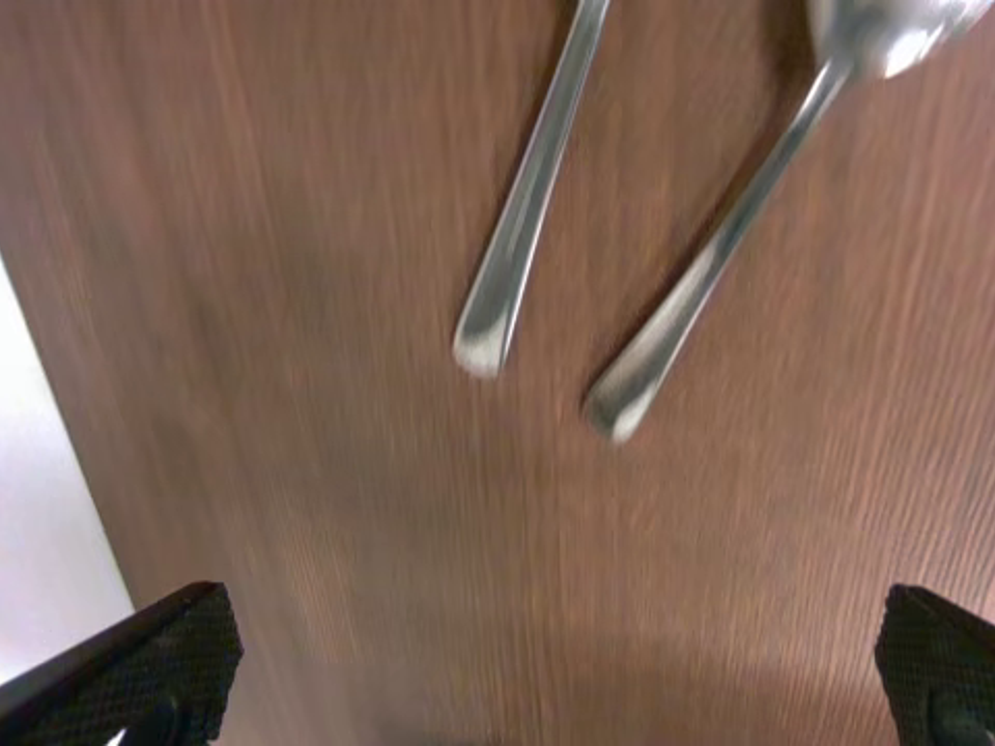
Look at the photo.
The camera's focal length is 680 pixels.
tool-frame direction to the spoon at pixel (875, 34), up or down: up
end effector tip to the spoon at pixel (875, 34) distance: 6.2 in
